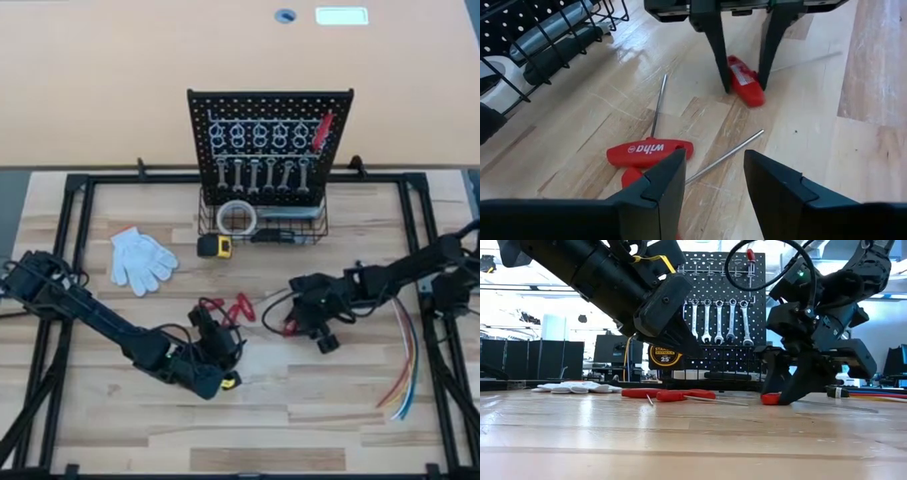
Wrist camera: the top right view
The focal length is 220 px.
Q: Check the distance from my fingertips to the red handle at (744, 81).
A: roughly 12.7 cm
